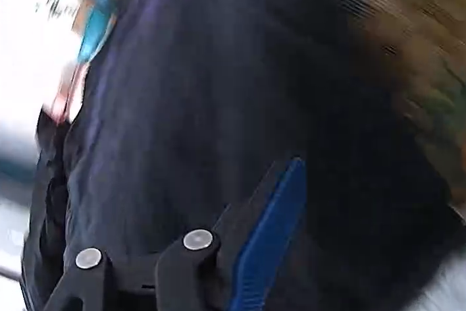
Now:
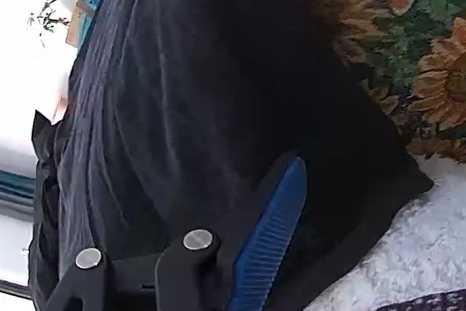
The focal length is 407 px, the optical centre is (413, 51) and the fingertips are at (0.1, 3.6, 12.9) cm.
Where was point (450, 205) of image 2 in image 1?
out of view
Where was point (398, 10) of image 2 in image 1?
[458, 72]
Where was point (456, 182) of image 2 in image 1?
out of view
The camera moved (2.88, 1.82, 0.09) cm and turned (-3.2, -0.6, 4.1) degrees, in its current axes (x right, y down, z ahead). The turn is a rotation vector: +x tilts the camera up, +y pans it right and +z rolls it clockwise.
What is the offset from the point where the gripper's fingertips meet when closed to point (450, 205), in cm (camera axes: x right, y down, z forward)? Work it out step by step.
Same point in image 1: out of view, so can't triangulate
Depth by eye ≈ 18.9 cm
Right of the camera ≈ 1.8 cm
Down from the camera ≈ 7.6 cm
From the fingertips = (right, down, depth) - fingertips = (1.8, 7.6, 18.9) - (0.1, 3.6, 12.9) = (1.7, 4.0, 6.0) cm
If I closed now, would that point be between the fingertips? no
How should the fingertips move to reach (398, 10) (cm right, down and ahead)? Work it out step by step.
Same point in image 1: (458, 72)
Lens distortion: small
Without the rotation = (458, 72) rotated by (3.2, 0.6, -4.1) degrees = (463, 46)
Disparity in x = 463 - 398 = 65 px
Pixels from centre = 463 - 413 = 50 px
Depth = (focal length · move right - pixels from centre · move ahead) / disparity = (407 · 2.88 - 50 · 0.09) / 65 = (1172.16 - 4.5) / 65 = 1167.66 / 65 = 18.0 cm
Right of the camera = (x - centre x) · depth / focal length = (398 - 413) · 18.0 / 407 = -0.7 cm
Down from the camera = (y - centre y) · depth / focal length = (10 - 51) · 18.0 / 407 = -1.8 cm
From the fingertips = (right, down, depth) - fingertips = (-0.7, -1.8, 18.0) - (0.1, 3.6, 12.9) = (-0.8, -5.4, 5.1) cm
If I closed now, would that point be between the fingertips? no
